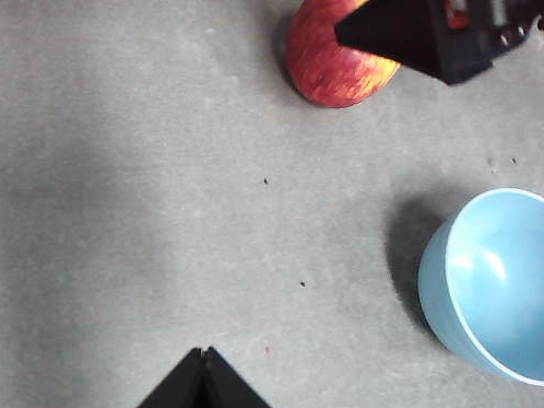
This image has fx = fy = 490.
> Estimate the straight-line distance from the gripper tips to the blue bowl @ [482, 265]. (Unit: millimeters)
310 mm
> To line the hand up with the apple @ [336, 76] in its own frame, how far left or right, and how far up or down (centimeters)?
8.3 cm to the right; 7.2 cm up
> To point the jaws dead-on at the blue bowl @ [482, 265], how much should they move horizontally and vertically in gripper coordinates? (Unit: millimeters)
200 mm to the right; 56 mm down
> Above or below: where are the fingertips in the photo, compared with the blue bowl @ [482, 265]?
below
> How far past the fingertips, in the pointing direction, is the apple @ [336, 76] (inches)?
9.0 in
